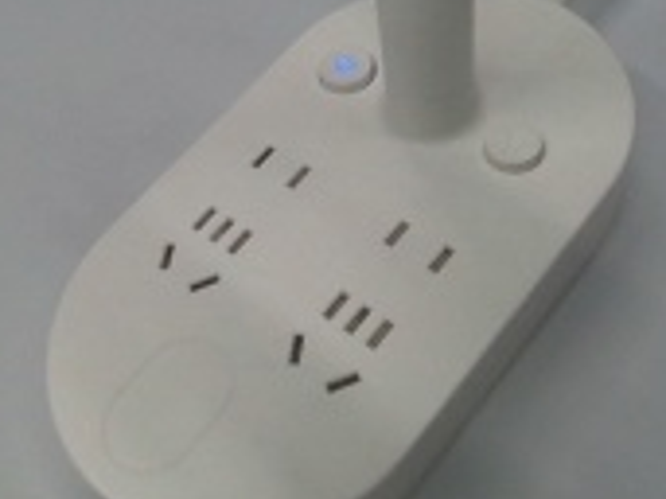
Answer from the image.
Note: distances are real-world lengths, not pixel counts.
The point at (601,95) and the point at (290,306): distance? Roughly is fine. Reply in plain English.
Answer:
Looks like 10 centimeters.
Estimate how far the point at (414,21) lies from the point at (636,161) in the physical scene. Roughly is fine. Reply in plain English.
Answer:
Estimated: 9 centimeters.
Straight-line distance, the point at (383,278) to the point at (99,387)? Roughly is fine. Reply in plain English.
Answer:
It comes to 7 centimeters.
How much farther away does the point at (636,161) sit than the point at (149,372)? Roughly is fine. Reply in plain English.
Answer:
The point at (636,161) is 5 centimeters farther back.
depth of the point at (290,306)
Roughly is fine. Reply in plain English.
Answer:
Around 21 centimeters.
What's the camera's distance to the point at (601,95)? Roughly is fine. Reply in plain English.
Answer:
Depth: 23 centimeters.
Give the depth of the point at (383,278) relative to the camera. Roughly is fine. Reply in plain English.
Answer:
Somewhere near 21 centimeters.
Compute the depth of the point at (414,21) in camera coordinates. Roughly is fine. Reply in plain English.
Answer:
The camera is 19 centimeters from the point at (414,21).
